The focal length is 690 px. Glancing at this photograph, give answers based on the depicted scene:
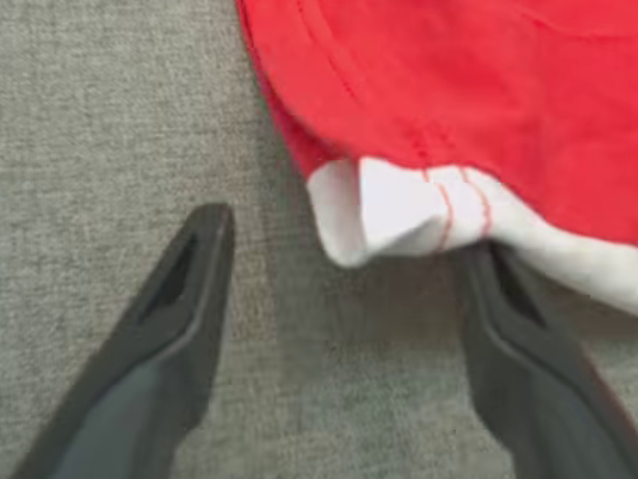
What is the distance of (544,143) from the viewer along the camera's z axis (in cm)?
15.4

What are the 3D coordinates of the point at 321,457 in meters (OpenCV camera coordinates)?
(0.000, 0.039, 0.125)

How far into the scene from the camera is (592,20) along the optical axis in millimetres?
173

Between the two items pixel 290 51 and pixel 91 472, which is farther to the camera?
pixel 290 51

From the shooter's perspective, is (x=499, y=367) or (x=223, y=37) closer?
(x=499, y=367)

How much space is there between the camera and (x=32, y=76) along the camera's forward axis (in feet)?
0.449

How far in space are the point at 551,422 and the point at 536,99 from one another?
9.4 cm

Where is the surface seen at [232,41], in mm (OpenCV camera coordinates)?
(-20, -45, 153)

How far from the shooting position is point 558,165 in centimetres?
15.6

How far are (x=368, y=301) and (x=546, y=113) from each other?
2.47 inches

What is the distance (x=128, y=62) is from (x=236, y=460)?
0.084 m

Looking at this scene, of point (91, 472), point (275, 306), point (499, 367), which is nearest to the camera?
point (91, 472)

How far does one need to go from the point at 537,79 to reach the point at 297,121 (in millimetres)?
61

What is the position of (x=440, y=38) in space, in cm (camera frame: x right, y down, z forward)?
(2.7, -4.5, 14.9)

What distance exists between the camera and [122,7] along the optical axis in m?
0.150

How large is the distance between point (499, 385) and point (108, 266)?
74 mm

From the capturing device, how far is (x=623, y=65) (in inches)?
6.71

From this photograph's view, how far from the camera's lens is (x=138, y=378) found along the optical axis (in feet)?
0.248

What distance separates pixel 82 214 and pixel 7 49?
0.135 ft

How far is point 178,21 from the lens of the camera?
15.2cm

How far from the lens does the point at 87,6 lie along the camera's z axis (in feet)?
0.484

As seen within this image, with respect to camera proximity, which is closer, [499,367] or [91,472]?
[91,472]

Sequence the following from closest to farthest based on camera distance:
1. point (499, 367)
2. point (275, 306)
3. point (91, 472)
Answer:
point (91, 472) → point (499, 367) → point (275, 306)
